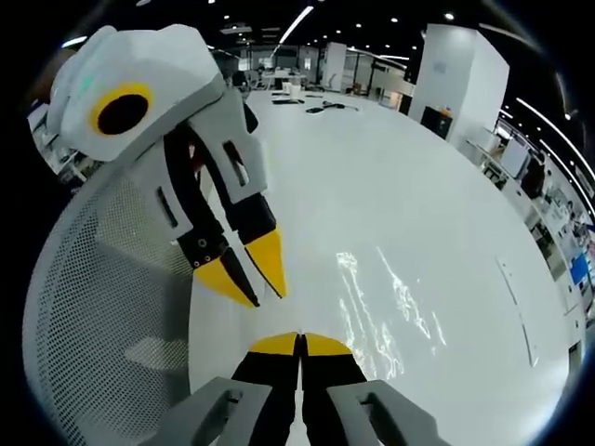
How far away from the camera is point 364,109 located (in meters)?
0.961

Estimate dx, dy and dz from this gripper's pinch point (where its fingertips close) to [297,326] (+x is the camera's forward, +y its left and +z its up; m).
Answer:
(0.062, 0.013, -0.035)

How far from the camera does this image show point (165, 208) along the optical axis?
0.319 feet

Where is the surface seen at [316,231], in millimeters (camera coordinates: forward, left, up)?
(274, -26, 10)

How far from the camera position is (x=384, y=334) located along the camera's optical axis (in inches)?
7.34

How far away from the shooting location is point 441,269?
9.79 inches

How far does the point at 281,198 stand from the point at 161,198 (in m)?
0.231

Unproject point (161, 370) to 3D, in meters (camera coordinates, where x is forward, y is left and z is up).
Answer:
(0.129, 0.139, -0.134)

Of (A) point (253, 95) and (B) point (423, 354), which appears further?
(A) point (253, 95)

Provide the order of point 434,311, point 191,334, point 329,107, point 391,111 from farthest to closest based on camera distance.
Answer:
point 391,111 > point 329,107 > point 434,311 > point 191,334

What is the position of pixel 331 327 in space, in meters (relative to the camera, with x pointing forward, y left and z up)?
(0.191, -0.035, -0.093)

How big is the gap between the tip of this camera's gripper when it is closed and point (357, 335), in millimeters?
92

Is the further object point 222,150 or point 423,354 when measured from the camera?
point 423,354

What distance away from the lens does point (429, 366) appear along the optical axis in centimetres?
15.7

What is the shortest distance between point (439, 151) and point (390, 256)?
2.532 feet

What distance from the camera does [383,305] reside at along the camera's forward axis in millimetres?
210

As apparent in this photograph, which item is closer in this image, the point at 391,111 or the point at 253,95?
the point at 253,95

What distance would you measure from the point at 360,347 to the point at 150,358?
0.220 m

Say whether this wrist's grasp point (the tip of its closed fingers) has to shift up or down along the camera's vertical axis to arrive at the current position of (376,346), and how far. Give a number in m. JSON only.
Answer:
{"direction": "down", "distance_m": 0.061}

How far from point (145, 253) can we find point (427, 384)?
368 mm

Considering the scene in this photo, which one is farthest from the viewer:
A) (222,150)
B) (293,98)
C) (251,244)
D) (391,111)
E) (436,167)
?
(391,111)

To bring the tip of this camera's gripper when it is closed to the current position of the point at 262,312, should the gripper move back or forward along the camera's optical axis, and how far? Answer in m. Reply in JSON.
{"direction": "forward", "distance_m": 0.068}

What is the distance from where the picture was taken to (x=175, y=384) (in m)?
0.130

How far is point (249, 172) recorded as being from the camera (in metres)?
0.098

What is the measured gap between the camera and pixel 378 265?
247mm

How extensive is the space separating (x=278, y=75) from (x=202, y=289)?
17.613 feet

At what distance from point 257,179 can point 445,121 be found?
101.22 inches
